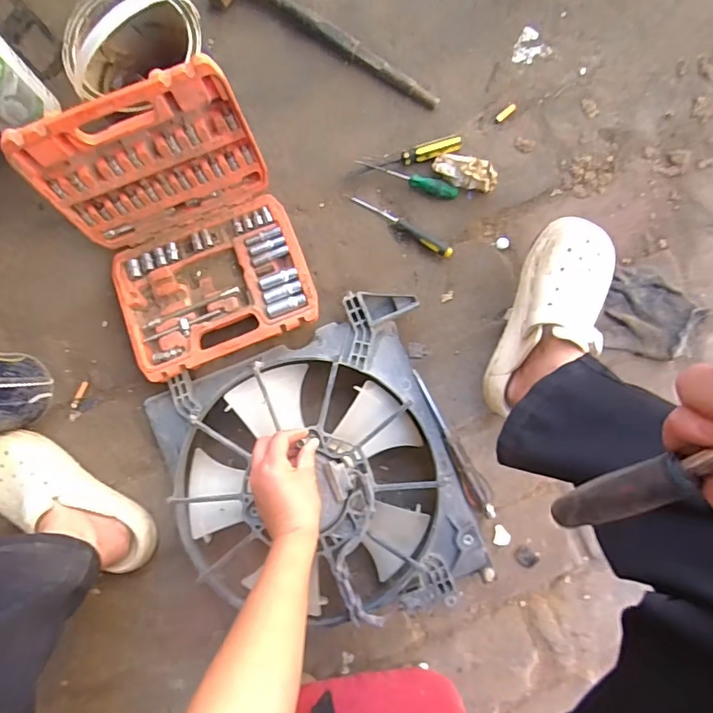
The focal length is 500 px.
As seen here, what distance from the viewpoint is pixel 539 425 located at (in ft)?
1.553

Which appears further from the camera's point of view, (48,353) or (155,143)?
(48,353)

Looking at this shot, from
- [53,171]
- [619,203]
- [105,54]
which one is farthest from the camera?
[619,203]

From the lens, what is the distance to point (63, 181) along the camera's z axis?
23.01 inches

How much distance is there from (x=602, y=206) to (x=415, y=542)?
52.8 cm

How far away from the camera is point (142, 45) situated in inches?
26.23

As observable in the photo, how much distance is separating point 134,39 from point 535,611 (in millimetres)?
927

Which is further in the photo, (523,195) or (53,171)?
(523,195)

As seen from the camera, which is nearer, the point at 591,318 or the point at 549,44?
the point at 591,318

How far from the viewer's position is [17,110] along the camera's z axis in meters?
0.640

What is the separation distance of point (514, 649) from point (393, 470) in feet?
0.945

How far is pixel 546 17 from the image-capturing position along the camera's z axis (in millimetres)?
719

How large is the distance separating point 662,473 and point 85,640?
0.782m

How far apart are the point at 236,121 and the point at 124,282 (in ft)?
0.878

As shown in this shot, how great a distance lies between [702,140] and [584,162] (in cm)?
17.2

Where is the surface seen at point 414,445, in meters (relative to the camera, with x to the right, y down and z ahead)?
(0.075, 0.115, 0.651)

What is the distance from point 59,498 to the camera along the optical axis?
0.629 metres

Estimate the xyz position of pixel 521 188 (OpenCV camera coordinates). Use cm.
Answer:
(23.3, -23.7, 71.0)

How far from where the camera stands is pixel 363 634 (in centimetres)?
66.8

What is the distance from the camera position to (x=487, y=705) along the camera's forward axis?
0.674 meters

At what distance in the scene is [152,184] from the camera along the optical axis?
0.630 metres

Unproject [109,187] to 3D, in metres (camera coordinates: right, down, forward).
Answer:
(-0.300, -0.205, 0.610)

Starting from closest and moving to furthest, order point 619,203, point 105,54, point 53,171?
point 53,171, point 105,54, point 619,203
